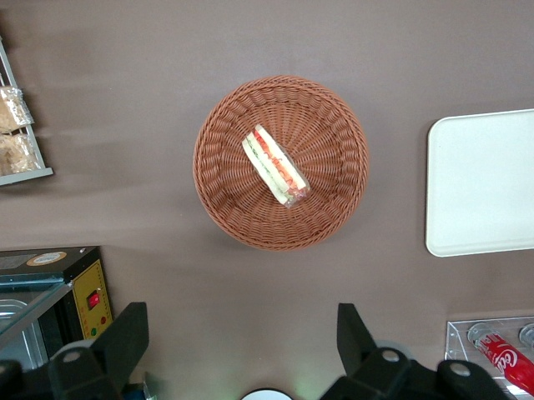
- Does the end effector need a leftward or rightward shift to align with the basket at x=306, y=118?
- Right
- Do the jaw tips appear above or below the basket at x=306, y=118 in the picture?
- Below
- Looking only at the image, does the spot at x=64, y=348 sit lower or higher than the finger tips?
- Lower
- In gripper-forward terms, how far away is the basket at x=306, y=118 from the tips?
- Roughly 17 in
